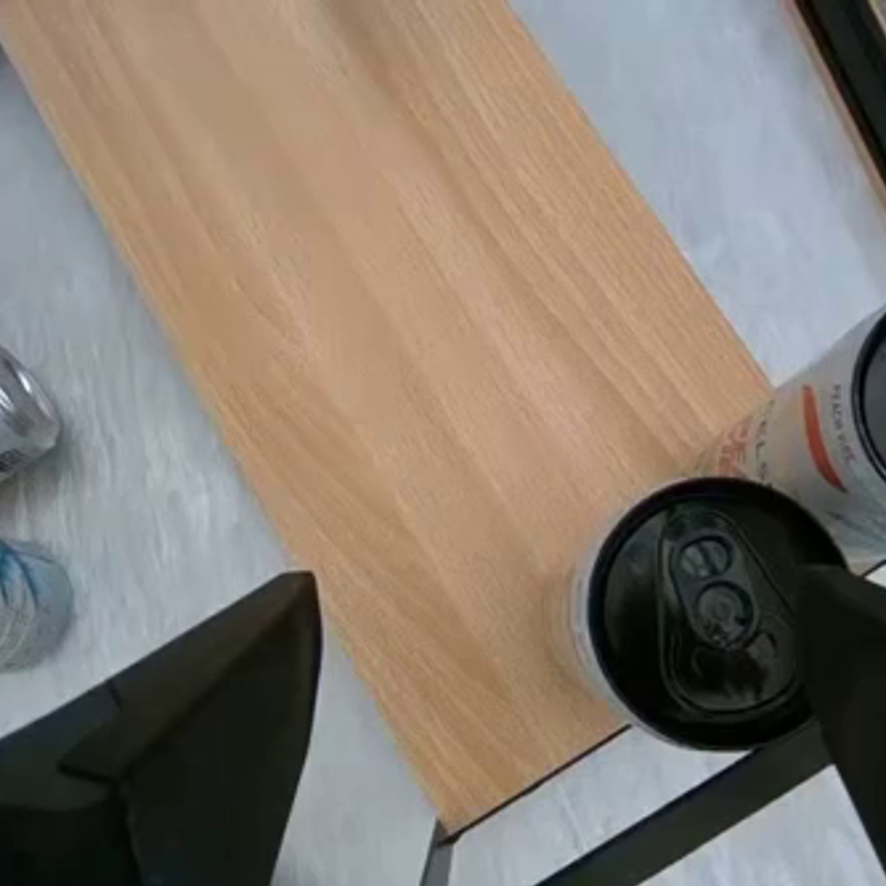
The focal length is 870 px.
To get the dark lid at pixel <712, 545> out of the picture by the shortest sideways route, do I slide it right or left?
Right.
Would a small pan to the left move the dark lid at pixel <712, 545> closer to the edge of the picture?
Yes.
